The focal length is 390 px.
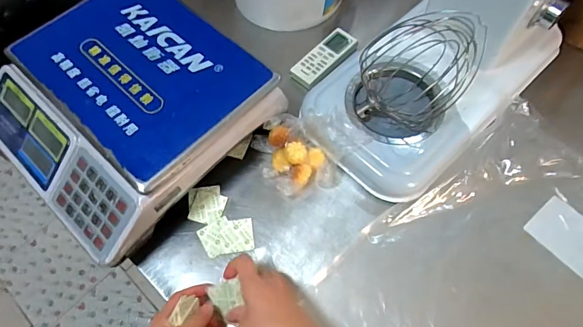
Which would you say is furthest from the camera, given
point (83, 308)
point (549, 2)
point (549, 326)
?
point (83, 308)

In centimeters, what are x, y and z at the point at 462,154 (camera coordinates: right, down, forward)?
(23.6, -1.2, 54.3)

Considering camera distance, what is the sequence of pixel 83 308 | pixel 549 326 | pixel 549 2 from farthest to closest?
pixel 83 308 → pixel 549 2 → pixel 549 326

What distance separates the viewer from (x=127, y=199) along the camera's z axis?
0.470 meters

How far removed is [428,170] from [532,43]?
26.0 centimetres

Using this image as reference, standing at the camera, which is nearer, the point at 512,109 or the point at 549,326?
the point at 549,326

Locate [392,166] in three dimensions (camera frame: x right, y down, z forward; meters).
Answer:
(0.139, 0.004, 0.544)

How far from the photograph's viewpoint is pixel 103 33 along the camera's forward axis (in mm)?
557

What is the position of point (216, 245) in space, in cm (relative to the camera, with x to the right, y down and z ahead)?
(-10.2, 11.2, 53.4)

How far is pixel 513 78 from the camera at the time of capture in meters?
0.573

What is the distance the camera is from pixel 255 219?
548mm

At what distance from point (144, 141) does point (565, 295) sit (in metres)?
0.551

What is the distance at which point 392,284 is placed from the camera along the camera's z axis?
1.644ft

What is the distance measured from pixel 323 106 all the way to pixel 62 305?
117.8 cm

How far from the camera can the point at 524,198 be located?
53.2 centimetres

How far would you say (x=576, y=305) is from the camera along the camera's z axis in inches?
18.77

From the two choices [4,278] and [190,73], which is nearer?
[190,73]

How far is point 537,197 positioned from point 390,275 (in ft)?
0.756

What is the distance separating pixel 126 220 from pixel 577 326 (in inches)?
21.74

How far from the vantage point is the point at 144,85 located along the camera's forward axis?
515 mm

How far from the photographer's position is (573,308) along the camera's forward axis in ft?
1.562

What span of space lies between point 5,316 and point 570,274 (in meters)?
1.519
